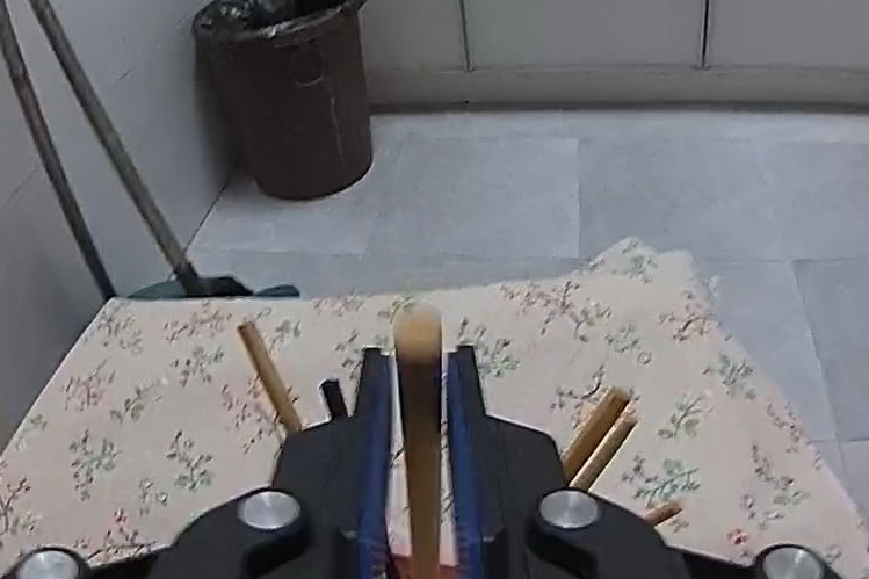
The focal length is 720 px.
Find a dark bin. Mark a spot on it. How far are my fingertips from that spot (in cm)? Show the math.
Where the fingertips would meet: at (424, 394), depth ≈ 12.9 cm
Dark bin: at (280, 45), depth ≈ 94.8 cm
Ahead = object depth - fingertip depth = 94.8 - 12.9 = 81.9 cm
Right of the fingertips ≈ -19.0 cm
Down from the fingertips ≈ -24.2 cm
Distance = sqrt(ahead^2 + right^2 + down^2) = sqrt(81.9^2 + (-19.0)^2 + (-24.2)^2) = 87.5 cm
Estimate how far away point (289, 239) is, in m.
1.055
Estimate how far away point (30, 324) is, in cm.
71.0
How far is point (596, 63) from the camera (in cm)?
117.3
